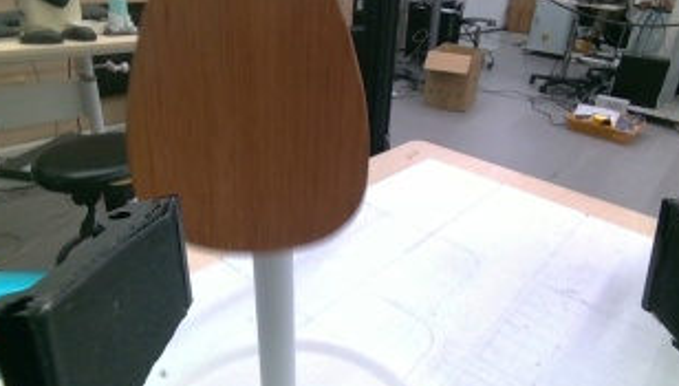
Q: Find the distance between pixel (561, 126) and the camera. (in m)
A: 2.987
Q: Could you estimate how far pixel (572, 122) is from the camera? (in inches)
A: 115.2
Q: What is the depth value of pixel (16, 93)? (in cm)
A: 172.9
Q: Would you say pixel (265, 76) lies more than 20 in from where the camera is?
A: no
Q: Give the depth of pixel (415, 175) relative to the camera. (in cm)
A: 70.9
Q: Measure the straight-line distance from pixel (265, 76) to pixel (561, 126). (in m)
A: 3.205
